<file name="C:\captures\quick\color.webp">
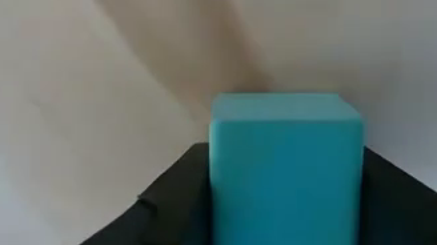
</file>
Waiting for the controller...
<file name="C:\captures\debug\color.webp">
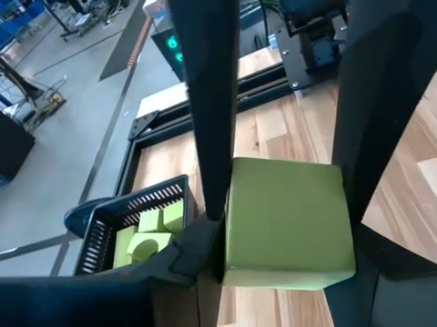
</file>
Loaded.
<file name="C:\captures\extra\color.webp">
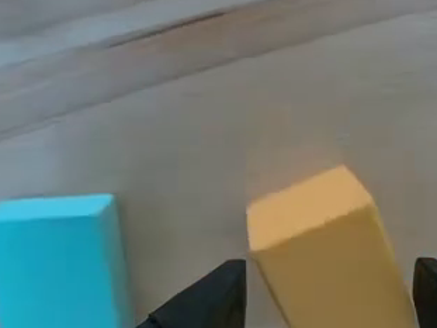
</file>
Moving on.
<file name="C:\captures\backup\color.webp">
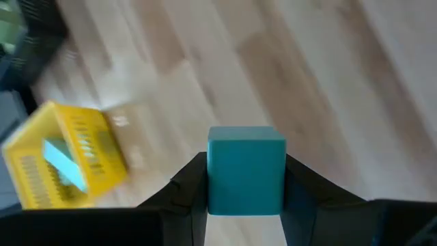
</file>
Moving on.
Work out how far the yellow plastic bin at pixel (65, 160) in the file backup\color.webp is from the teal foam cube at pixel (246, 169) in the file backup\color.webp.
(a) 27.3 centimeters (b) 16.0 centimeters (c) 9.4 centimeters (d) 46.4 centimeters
(a) 27.3 centimeters
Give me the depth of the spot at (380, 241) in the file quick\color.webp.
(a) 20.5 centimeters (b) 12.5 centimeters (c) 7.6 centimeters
(c) 7.6 centimeters
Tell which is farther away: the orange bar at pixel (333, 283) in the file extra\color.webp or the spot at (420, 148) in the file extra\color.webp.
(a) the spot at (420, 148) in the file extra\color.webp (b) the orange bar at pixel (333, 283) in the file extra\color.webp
(a) the spot at (420, 148) in the file extra\color.webp
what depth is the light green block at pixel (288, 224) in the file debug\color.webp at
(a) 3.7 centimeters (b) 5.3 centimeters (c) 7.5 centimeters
(c) 7.5 centimeters
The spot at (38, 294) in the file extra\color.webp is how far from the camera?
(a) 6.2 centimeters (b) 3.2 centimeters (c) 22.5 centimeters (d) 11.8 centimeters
(d) 11.8 centimeters
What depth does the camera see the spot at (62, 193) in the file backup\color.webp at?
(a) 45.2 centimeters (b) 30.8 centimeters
(b) 30.8 centimeters
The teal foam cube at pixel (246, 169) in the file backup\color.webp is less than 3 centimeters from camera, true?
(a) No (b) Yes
(a) No
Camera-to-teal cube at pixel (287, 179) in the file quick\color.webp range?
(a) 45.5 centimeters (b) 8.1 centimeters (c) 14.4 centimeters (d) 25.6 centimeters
(b) 8.1 centimeters
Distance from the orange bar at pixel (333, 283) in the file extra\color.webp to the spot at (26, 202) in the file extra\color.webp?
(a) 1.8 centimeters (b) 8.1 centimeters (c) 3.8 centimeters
(b) 8.1 centimeters
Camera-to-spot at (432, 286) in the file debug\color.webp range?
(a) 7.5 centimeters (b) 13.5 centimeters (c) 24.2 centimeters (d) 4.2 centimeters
(d) 4.2 centimeters
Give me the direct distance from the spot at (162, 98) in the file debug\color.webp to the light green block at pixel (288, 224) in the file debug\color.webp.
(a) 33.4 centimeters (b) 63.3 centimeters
(b) 63.3 centimeters
